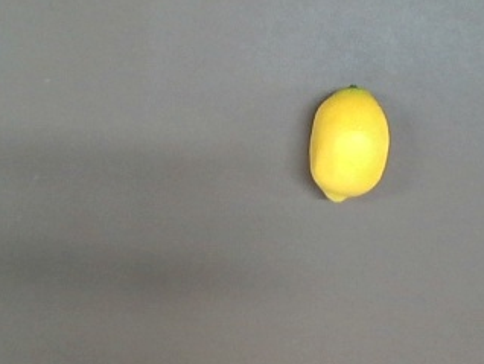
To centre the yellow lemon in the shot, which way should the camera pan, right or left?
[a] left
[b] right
[b]
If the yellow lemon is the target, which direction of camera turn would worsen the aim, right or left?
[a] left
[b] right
[a]
